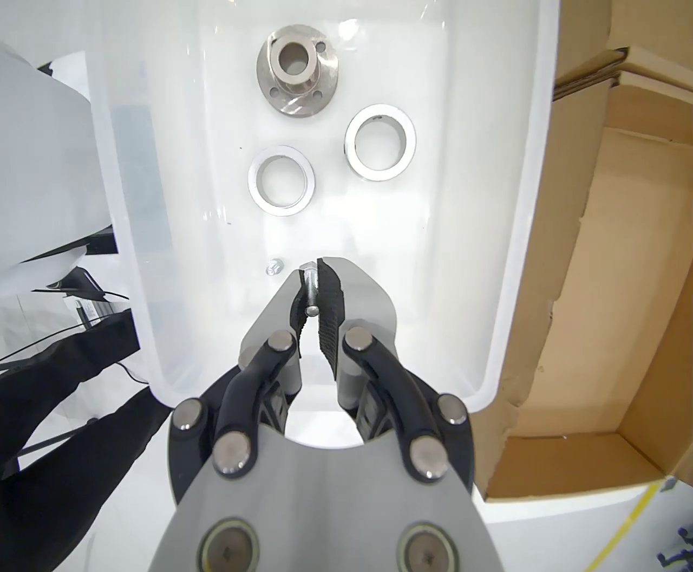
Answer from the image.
| closer: the tiny nut at (275, 267) or the flanged hub at (296, 72) | The flanged hub |
| the small bolt at (310, 285) to the spot at (406, 99) dist | 0.16 m |
| camera depth of the spot at (328, 393) | 0.15 m |
| the spot at (460, 116) depth estimate | 0.19 m |
